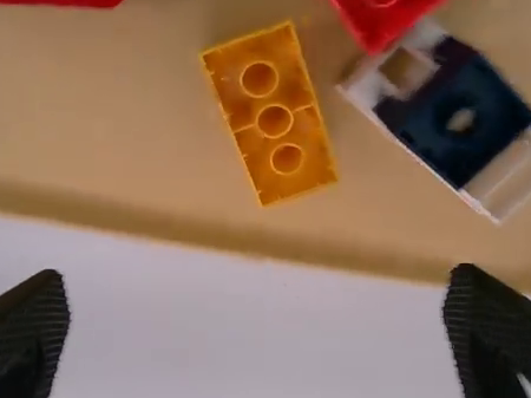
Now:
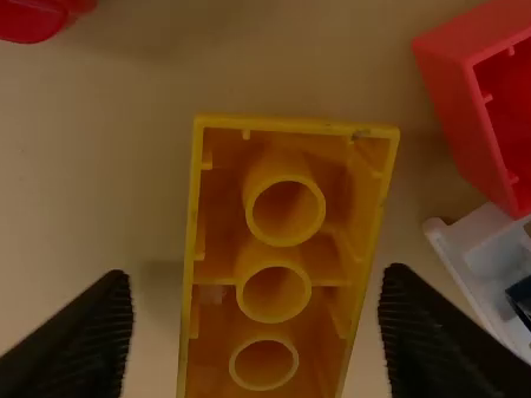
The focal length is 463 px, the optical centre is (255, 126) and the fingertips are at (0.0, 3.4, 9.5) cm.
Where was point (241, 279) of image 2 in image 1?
[255, 120]
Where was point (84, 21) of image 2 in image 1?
out of view
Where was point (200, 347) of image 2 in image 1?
[251, 161]
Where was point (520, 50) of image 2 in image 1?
out of view
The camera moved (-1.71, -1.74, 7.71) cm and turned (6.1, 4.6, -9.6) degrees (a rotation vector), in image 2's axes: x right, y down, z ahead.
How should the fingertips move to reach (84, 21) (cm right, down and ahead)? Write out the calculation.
In image 1: out of view, so can't triangulate
Depth by eye ≈ 8.4 cm
Right of the camera = (x − centre x) × depth / focal length = (84 − 255) × 8.4 / 463 = -3.1 cm
Down from the camera = (y − centre y) × depth / focal length = (21 − 126) × 8.4 / 463 = -1.9 cm
From the fingertips = (right, down, depth) − fingertips = (-3.1, -1.9, 8.4) − (0.0, 3.4, 9.5) = (-3.1, -5.3, -1.1) cm
Would closing now pinch that exact spot? no
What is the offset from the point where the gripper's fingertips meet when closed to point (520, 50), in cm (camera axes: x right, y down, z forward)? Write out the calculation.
In image 1: out of view, so can't triangulate
Depth by eye ≈ 7.6 cm
Right of the camera = (x − centre x) × depth / focal length = (520 − 255) × 7.6 / 463 = 4.3 cm
Down from the camera = (y − centre y) × depth / focal length = (50 − 126) × 7.6 / 463 = -1.2 cm
From the fingertips = (right, down, depth) − fingertips = (4.3, -1.2, 7.6) − (0.0, 3.4, 9.5) = (4.3, -4.6, -1.9) cm
Would closing now pinch that exact spot? no
